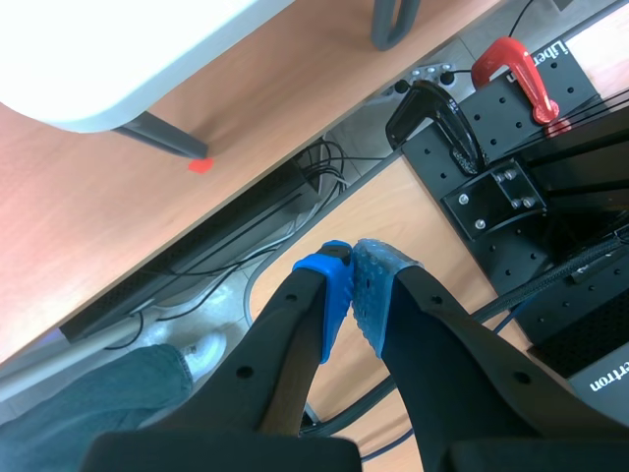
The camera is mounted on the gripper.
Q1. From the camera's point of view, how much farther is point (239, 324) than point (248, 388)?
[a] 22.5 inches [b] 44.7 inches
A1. b

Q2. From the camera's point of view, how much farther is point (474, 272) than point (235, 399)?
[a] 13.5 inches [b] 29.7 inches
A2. a

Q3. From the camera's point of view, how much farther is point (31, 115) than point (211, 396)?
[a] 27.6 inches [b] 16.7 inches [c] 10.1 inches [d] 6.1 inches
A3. d

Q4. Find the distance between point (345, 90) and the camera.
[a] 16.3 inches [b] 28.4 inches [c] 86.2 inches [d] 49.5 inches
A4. a

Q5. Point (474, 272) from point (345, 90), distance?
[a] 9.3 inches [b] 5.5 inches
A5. a

